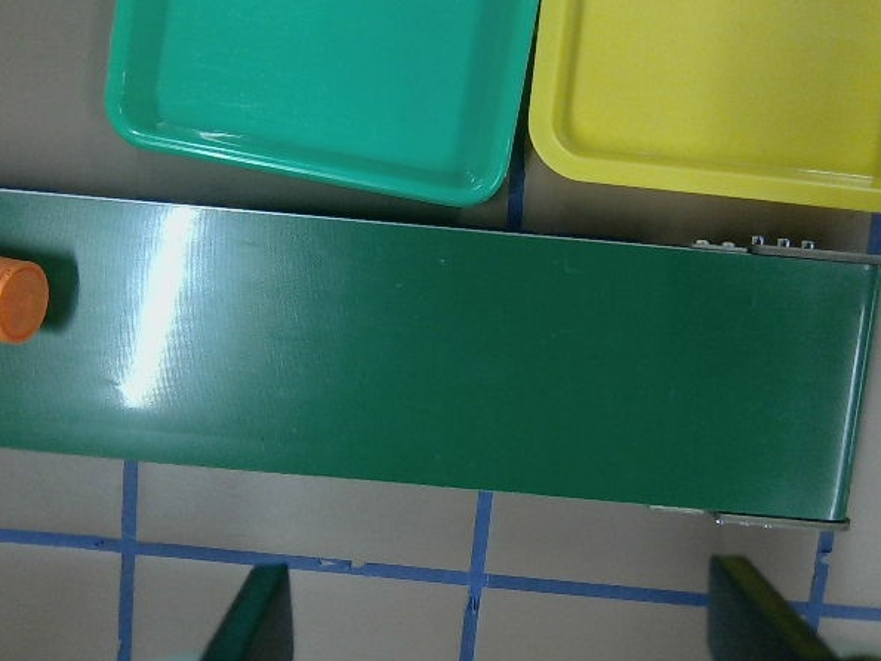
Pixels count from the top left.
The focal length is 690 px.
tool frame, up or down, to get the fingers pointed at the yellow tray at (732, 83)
Up
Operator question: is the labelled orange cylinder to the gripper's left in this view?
Yes
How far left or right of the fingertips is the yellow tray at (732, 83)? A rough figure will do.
Right 17cm
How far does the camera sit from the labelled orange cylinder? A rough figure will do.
37cm
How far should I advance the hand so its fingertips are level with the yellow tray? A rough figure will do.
30cm
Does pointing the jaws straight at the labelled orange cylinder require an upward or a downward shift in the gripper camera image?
Up
